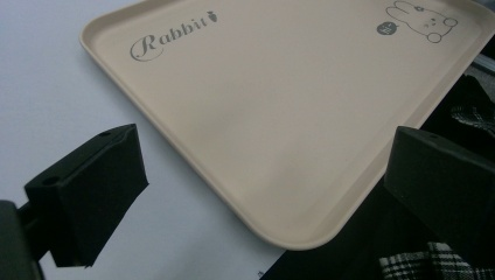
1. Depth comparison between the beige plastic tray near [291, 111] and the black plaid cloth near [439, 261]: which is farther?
The beige plastic tray.
